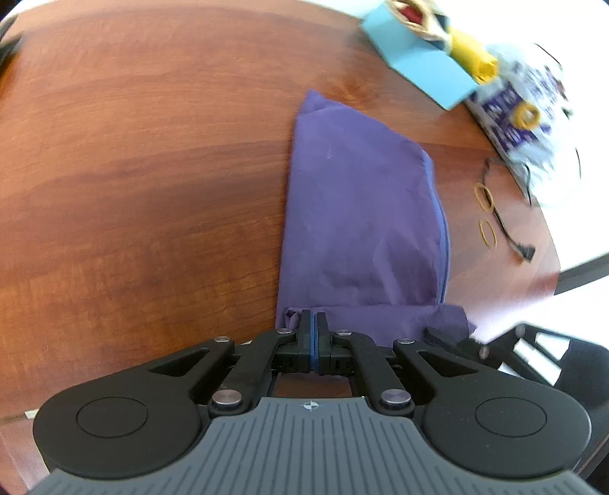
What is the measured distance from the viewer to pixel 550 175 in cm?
47.3

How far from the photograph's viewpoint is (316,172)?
0.210m

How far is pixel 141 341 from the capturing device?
11.5 centimetres

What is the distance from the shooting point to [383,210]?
228mm

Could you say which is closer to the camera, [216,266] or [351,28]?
[216,266]

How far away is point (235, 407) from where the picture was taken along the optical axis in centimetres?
5.6

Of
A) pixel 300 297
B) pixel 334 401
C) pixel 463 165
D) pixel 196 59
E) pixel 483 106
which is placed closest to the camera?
pixel 334 401

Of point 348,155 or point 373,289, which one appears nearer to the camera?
point 373,289

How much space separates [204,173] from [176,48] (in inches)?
5.68

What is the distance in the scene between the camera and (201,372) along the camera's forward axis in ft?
0.228

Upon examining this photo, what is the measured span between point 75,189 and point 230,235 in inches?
3.94

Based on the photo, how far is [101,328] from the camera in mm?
106

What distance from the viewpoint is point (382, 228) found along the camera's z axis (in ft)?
0.723

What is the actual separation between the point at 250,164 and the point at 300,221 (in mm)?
51

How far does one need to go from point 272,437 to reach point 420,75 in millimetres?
498

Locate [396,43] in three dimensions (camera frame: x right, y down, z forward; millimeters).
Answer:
(135, -329, 364)

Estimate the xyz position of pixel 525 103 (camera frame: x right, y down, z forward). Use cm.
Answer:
(39.4, -26.7, 37.0)

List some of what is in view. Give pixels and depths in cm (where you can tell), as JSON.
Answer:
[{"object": "wooden counter", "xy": [133, 171], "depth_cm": 14.1}, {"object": "thin black cord", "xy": [510, 236]}, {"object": "yellow roll", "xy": [476, 57], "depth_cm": 34.1}, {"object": "light blue box", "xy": [419, 65], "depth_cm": 36.8}, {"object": "purple shopping bag", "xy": [362, 213], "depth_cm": 21.6}]
